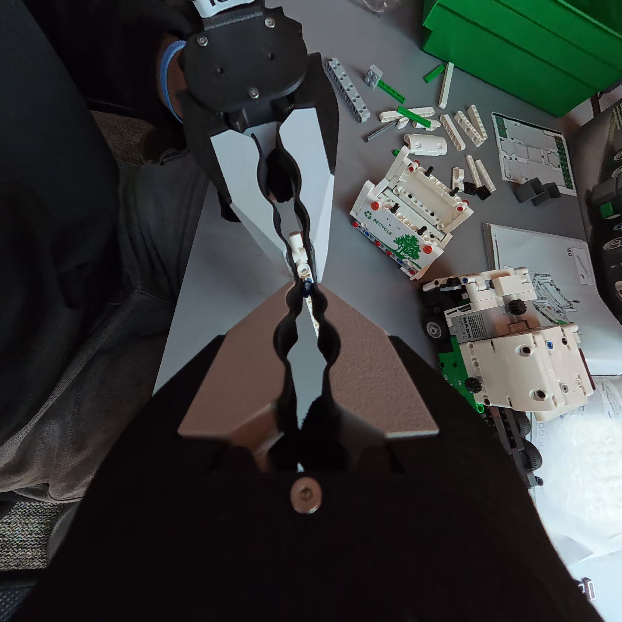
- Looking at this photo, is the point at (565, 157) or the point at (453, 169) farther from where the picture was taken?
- The point at (565, 157)
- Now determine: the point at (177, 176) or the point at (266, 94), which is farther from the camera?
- The point at (177, 176)
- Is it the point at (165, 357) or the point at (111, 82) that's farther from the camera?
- The point at (111, 82)
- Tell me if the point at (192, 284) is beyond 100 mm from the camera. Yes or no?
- Yes
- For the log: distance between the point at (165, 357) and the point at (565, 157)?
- 627 mm
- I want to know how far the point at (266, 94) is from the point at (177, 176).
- 284 mm
